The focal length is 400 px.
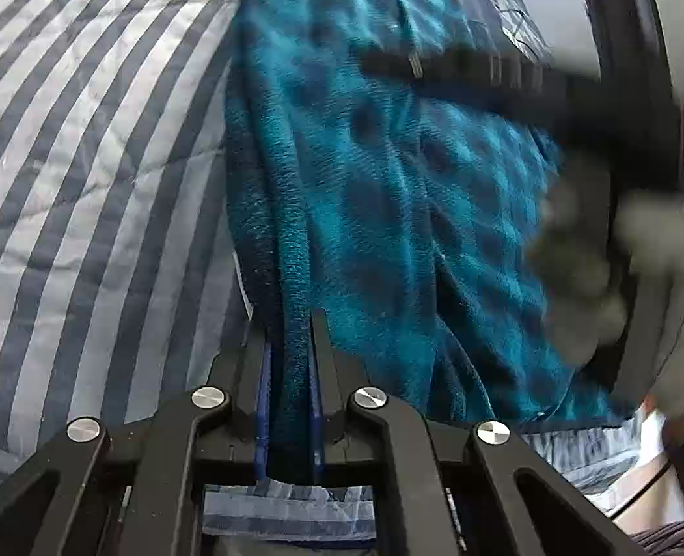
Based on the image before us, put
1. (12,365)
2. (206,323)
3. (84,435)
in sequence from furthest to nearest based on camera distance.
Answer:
(206,323), (12,365), (84,435)

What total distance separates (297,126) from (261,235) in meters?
0.080

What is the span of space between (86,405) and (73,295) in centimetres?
4.2

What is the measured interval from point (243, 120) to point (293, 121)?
0.036 meters

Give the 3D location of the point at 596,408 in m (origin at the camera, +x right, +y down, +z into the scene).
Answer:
(0.249, 0.133, 0.317)

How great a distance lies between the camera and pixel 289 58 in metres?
0.198

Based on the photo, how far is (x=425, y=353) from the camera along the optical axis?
20.3cm

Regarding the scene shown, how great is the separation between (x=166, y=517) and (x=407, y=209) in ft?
0.624

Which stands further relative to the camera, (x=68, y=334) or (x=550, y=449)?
(x=550, y=449)

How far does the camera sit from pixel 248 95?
0.164 meters

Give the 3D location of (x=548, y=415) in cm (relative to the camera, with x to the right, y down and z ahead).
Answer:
(16.4, 11.1, 27.3)

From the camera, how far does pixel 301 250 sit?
0.432 feet

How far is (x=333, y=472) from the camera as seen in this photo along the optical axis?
0.071 metres

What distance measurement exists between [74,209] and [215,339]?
79mm

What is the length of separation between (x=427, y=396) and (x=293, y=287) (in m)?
0.123

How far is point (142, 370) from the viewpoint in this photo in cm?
13.6

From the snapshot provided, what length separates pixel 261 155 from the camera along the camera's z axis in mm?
149

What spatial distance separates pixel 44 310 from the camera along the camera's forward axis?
11.6cm

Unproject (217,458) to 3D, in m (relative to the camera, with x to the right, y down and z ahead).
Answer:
(-0.022, 0.035, 0.068)

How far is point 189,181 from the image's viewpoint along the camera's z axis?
167mm

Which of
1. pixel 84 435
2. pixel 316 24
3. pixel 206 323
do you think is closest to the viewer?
pixel 84 435

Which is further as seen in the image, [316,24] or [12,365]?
[316,24]

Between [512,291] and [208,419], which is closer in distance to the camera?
[208,419]
